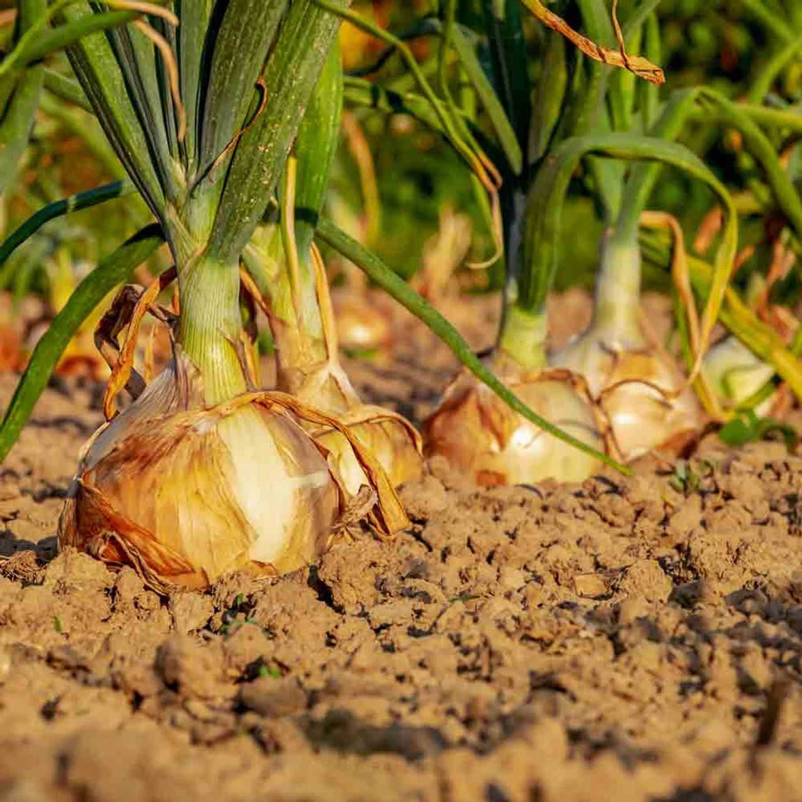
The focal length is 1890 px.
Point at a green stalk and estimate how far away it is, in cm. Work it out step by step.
Pixel: (444, 332)
Edge pixels: (321, 223), (630, 474)
Apparent size = √((630 − 321)² + (474 − 223)²) = 398 px
Real size ≈ 13.3 cm
Distance from the camera = focal length × real size ÷ apparent size = 1890 × 13.3 ÷ 398 = 63.2 cm
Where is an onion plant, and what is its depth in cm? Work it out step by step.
Pixel: (311, 301)
Edge pixels: (329, 54), (355, 490)
Apparent size = √((355 − 329)² + (490 − 54)²) = 437 px
Real size ≈ 15.2 cm
Distance from the camera = focal length × real size ÷ apparent size = 1890 × 15.2 ÷ 437 = 65.7 cm
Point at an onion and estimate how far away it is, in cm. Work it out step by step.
Pixel: (215, 484)
Edge pixels: (73, 484), (391, 486)
Apparent size = √((391 − 73)² + (486 − 484)²) = 318 px
Real size ≈ 9.9 cm
Distance from the camera = focal length × real size ÷ apparent size = 1890 × 9.9 ÷ 318 = 58.8 cm
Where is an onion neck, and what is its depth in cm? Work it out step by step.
Pixel: (212, 325)
Edge pixels: (202, 254), (221, 400)
Apparent size = √((221 − 202)² + (400 − 254)²) = 147 px
Real size ≈ 4.7 cm
Distance from the camera = focal length × real size ÷ apparent size = 1890 × 4.7 ÷ 147 = 60.4 cm
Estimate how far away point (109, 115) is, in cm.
59.2
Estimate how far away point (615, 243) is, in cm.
76.0
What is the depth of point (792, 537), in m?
0.650
